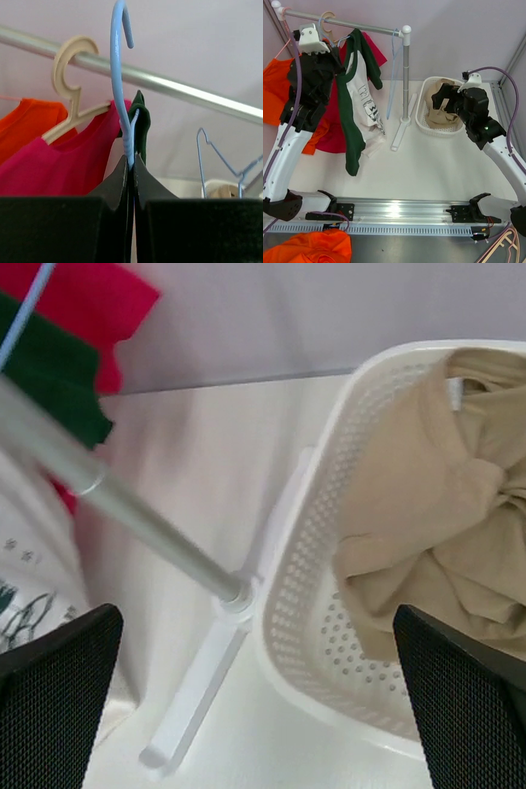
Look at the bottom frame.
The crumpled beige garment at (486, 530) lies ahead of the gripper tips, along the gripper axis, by 16cm.
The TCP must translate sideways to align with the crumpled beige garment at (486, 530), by 18cm right.
